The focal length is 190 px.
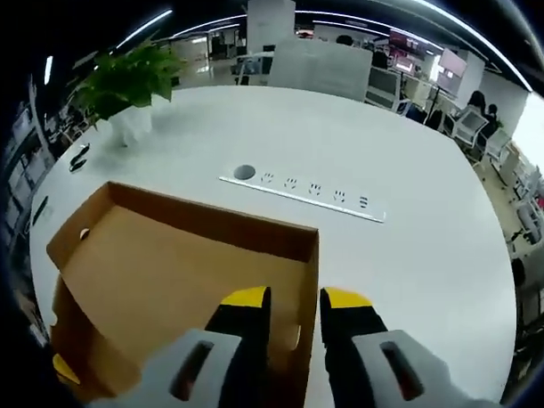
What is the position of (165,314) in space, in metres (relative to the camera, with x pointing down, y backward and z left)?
(0.086, -0.111, 0.087)

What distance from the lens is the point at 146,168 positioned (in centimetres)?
36.7

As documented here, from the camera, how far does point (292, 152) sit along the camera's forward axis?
0.375 metres

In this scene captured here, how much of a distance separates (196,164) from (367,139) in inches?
16.50

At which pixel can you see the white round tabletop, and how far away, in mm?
(417,246), 225 mm

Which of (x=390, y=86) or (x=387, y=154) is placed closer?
(x=387, y=154)

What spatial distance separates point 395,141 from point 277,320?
538 millimetres

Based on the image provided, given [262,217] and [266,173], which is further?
[266,173]

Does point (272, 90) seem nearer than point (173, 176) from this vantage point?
No

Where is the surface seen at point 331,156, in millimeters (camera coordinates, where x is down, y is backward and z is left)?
(-100, -367, -123)

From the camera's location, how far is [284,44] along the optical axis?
0.653 m

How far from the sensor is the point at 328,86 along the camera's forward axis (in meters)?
0.686

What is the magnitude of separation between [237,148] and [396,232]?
350 millimetres

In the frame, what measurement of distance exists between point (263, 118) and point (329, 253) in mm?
410

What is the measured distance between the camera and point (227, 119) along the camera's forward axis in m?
0.496

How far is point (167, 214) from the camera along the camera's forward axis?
0.622ft

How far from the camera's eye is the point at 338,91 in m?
0.677

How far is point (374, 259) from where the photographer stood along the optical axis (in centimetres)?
22.0
